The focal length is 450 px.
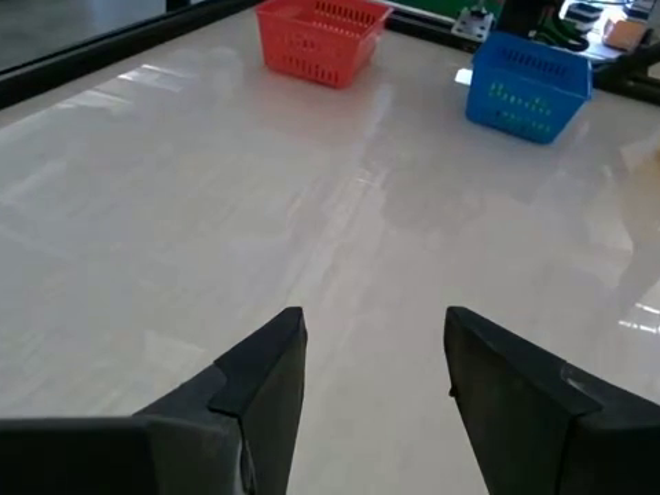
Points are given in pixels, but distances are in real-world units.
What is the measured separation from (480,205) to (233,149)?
0.201 meters

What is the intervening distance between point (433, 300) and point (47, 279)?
0.690 ft

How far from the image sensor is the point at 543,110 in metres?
0.425

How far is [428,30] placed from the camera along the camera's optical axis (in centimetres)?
66.4

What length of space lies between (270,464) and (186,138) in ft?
1.075

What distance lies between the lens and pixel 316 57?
1.506 ft

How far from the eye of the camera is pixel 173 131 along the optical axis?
363mm

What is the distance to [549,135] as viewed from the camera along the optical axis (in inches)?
17.28

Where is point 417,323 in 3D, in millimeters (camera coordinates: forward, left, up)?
(250, -49, -43)

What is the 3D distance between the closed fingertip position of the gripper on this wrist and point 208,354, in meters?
0.125

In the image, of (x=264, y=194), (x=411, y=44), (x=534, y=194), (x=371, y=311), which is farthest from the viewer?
(x=411, y=44)

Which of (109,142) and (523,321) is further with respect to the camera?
(109,142)

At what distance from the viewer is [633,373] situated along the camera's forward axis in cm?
24.9

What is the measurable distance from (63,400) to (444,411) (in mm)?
165

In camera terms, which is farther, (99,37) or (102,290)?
(99,37)

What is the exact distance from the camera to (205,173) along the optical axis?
0.326 m

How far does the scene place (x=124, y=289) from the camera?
23.1cm

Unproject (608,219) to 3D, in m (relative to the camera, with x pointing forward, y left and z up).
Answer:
(0.364, -0.231, 0.023)

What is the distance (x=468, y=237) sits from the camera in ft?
1.045

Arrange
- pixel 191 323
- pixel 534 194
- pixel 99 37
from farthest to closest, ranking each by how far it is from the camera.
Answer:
pixel 99 37, pixel 534 194, pixel 191 323

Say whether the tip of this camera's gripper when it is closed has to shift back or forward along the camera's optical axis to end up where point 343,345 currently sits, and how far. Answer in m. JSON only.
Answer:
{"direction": "forward", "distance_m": 0.119}

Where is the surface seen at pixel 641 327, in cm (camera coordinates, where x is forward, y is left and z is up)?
(27.8, -19.8, -5.1)

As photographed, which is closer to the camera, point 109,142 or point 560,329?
point 560,329

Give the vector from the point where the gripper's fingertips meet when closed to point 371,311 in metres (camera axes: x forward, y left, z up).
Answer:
(0.142, -0.013, -0.016)

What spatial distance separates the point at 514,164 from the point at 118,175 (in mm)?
335

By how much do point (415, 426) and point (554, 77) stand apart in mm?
483

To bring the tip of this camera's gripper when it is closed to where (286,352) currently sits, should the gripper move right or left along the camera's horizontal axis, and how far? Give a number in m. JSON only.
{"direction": "left", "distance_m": 0.019}
